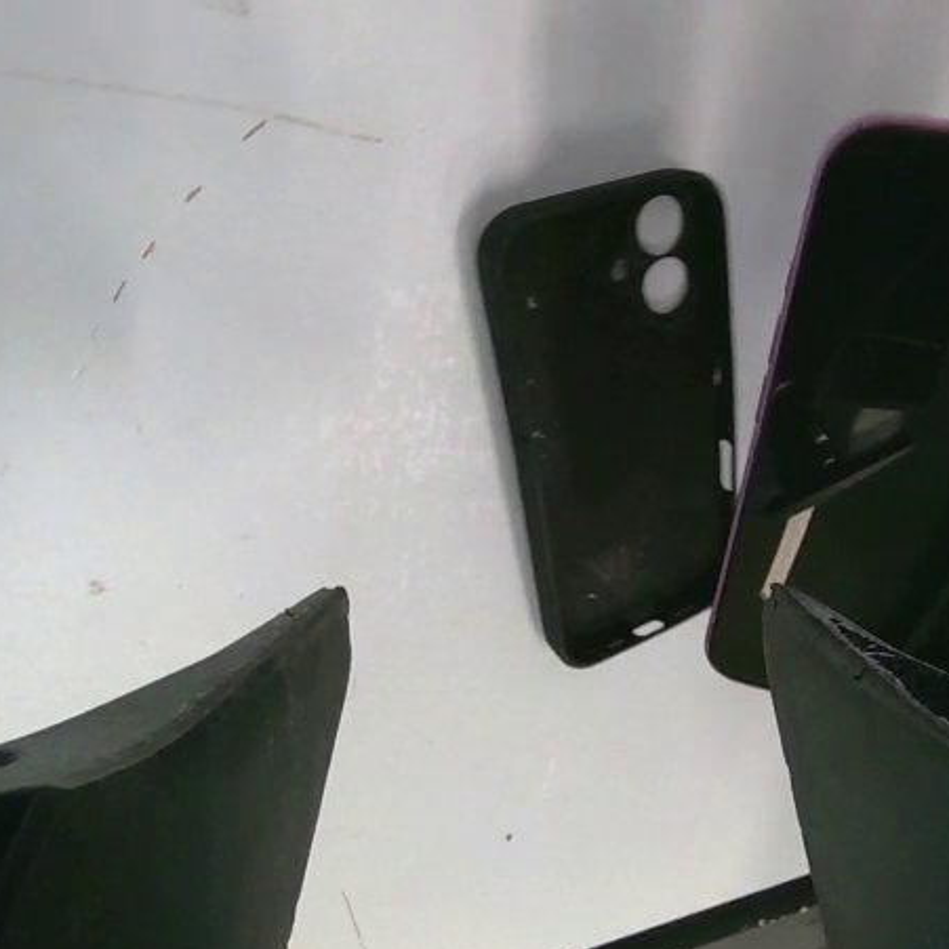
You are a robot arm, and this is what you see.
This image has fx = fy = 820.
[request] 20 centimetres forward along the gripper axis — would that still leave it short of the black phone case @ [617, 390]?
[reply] no
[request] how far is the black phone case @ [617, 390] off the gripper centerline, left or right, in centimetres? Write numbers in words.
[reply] right two centimetres
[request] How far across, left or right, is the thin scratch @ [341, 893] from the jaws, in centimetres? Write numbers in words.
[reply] left seven centimetres
